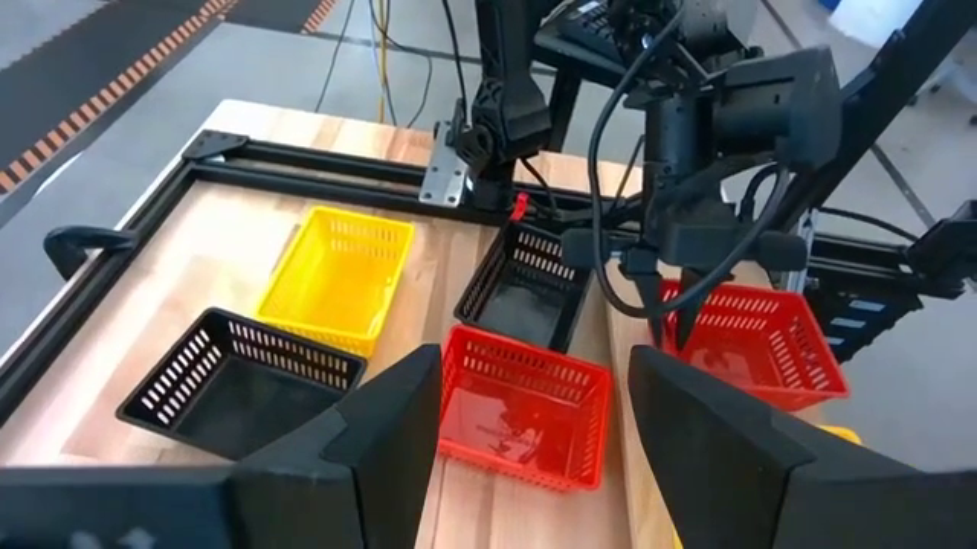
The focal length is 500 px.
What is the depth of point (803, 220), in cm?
57.7
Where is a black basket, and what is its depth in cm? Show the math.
Pixel: (246, 378)
Endpoints: (218, 453), (263, 325)
Span in the image = sqrt((263 - 218)^2 + (453 - 325)^2) = 136 px
Physical span: about 11.1 cm
Depth = focal length * physical span / span in the image = 500 * 11.1 / 136 = 40.8 cm
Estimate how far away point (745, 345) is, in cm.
51.5
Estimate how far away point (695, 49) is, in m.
0.349
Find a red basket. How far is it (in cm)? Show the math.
Pixel: (524, 395)
Endpoints: (505, 473), (542, 350)
Span in the image = sqrt((542 - 505)^2 + (473 - 350)^2) = 128 px
Physical span: about 11.2 cm
Depth = focal length * physical span / span in the image = 500 * 11.2 / 128 = 43.8 cm
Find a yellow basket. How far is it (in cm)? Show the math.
Pixel: (327, 298)
Endpoints: (285, 255), (392, 292)
Span in the image = sqrt((392 - 285)^2 + (292 - 255)^2) = 113 px
Physical span: about 11.5 cm
Depth = focal length * physical span / span in the image = 500 * 11.5 / 113 = 50.9 cm
